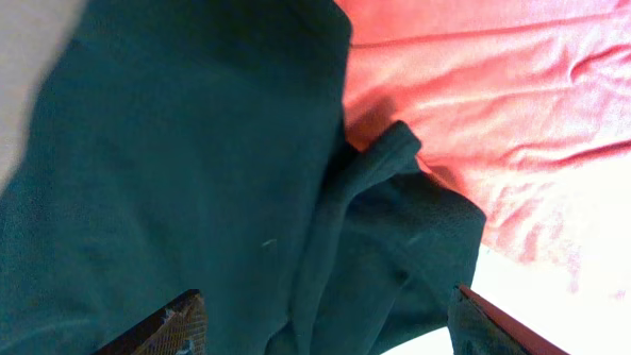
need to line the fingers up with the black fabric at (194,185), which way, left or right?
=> left
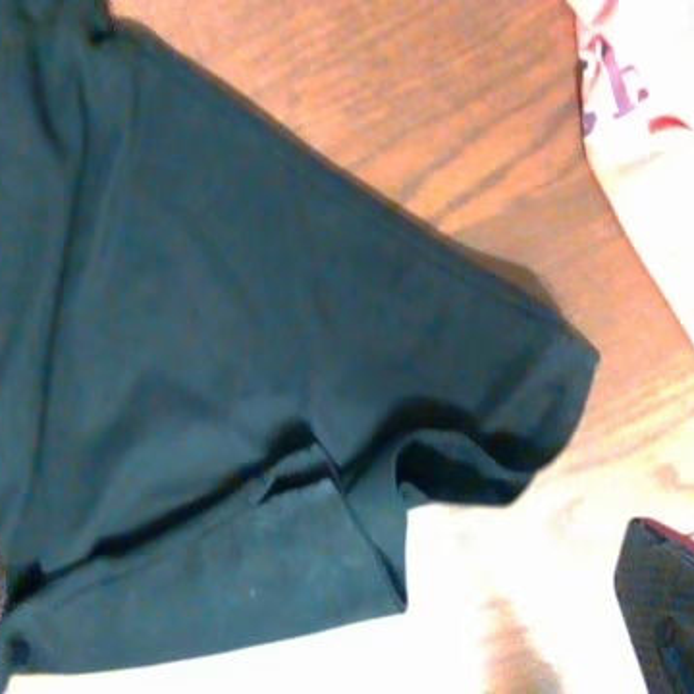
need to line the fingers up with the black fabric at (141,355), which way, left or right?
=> left
